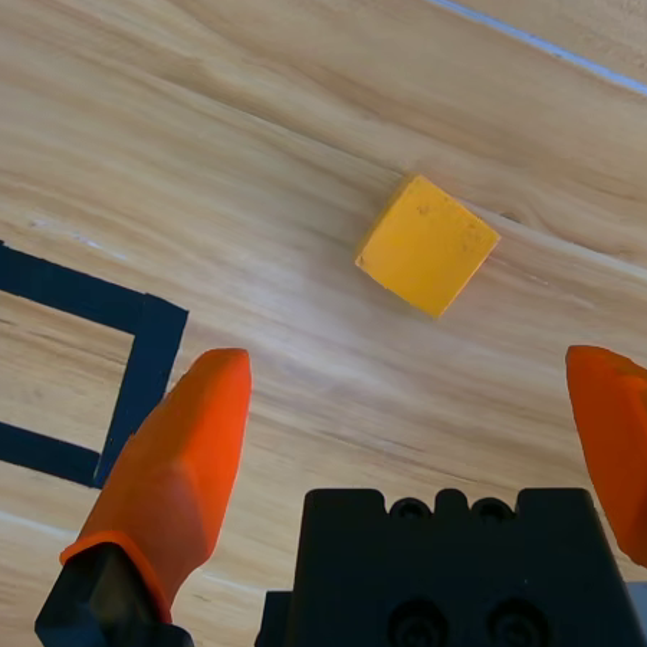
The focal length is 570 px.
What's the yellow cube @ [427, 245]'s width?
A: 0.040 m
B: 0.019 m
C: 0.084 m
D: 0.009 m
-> A
